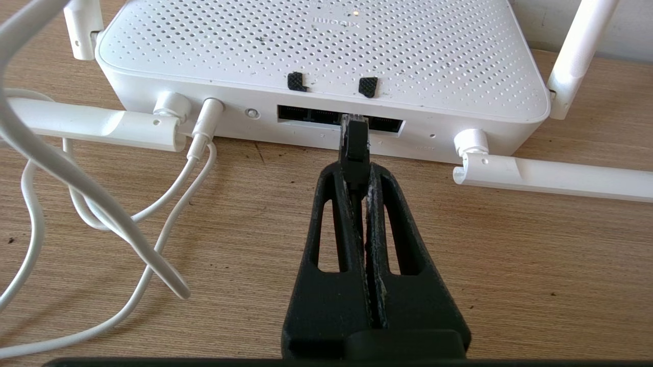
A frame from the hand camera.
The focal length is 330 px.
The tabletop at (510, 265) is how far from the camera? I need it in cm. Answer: 14.1
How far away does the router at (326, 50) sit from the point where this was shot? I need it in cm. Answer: 14.6
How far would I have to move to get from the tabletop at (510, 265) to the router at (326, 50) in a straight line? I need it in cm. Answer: 12.2
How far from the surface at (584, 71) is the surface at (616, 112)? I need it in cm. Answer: 6.8
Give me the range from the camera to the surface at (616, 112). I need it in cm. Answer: 19.9
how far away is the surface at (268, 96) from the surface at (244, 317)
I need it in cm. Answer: 8.5
